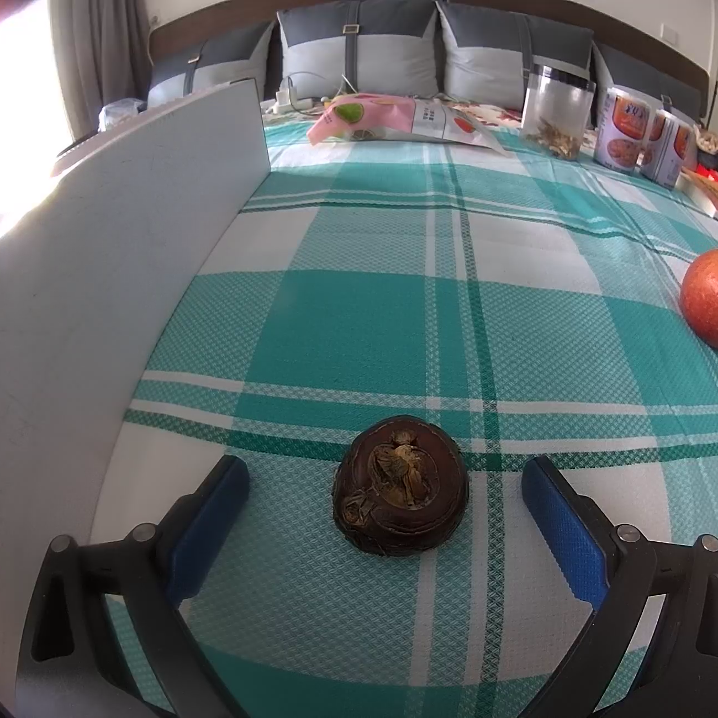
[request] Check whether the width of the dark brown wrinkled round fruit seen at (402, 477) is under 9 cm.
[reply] Yes.
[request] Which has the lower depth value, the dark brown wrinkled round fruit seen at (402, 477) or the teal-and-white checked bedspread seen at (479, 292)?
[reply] dark brown wrinkled round fruit
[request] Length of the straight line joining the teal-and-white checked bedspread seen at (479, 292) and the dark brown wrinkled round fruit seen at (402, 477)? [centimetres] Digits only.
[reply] 10.5
